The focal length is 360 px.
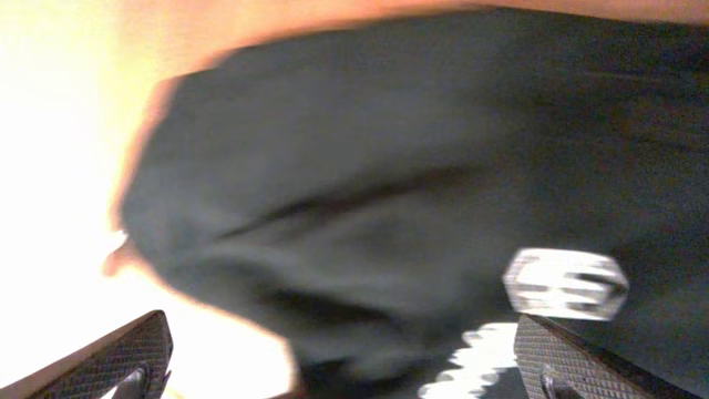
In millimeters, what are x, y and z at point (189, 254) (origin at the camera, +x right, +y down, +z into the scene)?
(-127, 44, 282)

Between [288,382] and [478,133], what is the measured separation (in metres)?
0.19

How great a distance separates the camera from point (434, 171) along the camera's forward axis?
0.596 feet

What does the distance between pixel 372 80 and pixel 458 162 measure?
66 millimetres

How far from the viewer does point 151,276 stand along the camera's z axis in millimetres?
323

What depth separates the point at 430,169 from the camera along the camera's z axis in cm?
18.2

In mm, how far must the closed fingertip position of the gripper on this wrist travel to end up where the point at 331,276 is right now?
116

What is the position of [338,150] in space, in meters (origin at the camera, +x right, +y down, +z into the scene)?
(-0.007, -0.028, 0.210)

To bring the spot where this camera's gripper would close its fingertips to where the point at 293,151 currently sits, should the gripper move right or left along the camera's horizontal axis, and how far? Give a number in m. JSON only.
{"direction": "left", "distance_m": 0.036}

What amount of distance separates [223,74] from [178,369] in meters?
0.24

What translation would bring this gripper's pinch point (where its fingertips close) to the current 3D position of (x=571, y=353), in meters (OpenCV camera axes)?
(0.046, -0.003, -0.021)

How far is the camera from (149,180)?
29.9 cm

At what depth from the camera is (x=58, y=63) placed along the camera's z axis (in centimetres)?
35.3

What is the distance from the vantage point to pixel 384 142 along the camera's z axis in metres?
0.19

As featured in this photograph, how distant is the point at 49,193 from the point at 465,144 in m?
0.46

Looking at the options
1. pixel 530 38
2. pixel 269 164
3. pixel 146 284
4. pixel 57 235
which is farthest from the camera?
pixel 57 235

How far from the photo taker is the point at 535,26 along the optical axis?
15.2 centimetres

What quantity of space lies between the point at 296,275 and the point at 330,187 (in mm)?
61

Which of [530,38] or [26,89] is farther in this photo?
[26,89]

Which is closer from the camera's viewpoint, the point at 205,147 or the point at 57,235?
the point at 205,147

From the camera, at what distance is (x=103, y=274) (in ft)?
1.24

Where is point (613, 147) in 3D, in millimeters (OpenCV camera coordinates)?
(111, -21, 151)

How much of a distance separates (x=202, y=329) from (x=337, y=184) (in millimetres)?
176

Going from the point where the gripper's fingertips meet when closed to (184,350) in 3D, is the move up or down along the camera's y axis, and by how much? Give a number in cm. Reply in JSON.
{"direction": "down", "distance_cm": 9.3}

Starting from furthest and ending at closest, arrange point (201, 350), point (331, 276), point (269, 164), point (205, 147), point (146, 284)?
point (146, 284), point (201, 350), point (205, 147), point (269, 164), point (331, 276)

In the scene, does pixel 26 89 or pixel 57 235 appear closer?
pixel 26 89

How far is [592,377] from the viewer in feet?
0.22
